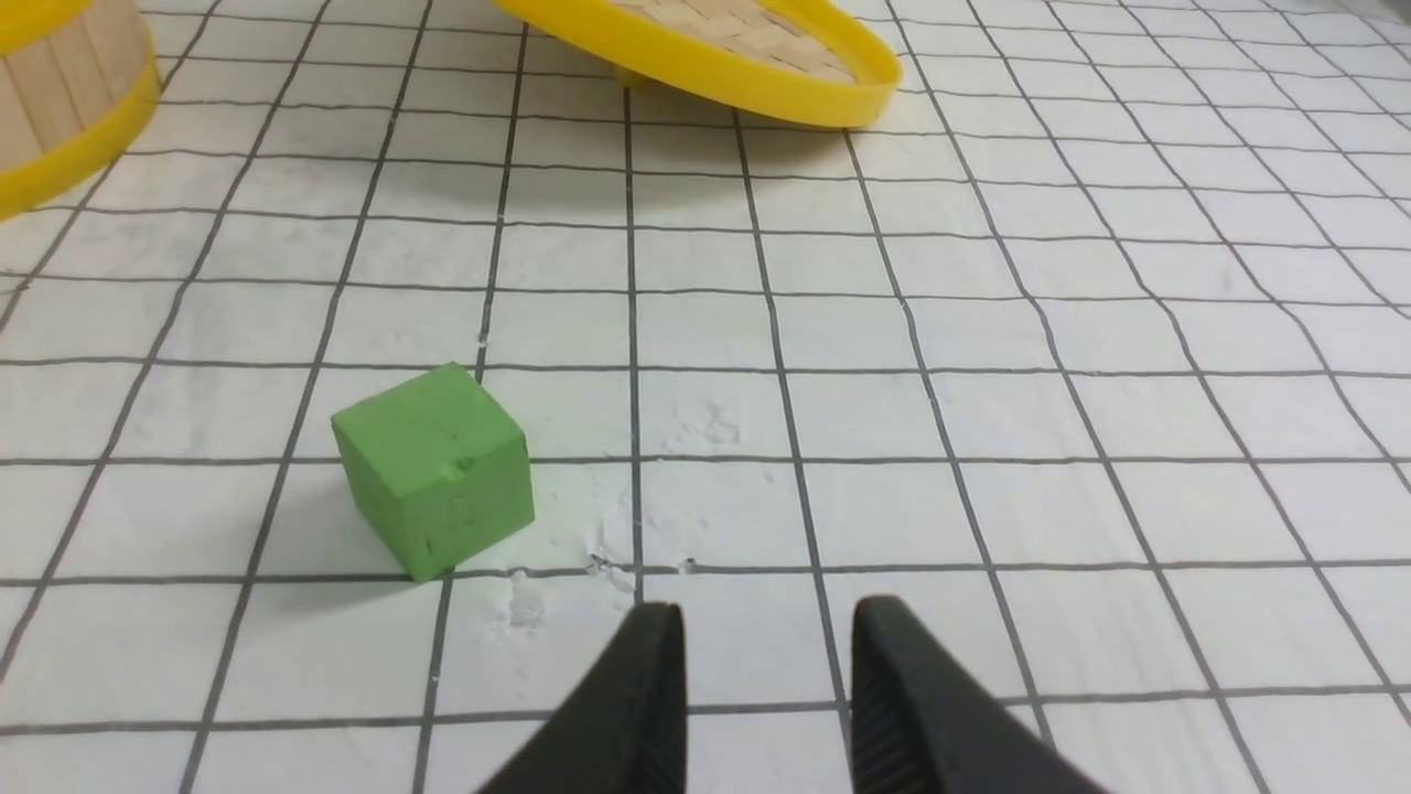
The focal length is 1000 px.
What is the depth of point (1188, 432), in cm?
31.7
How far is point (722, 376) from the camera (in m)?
0.318
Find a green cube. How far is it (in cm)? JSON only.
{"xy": [434, 469], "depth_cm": 23.3}
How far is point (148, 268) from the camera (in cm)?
33.2
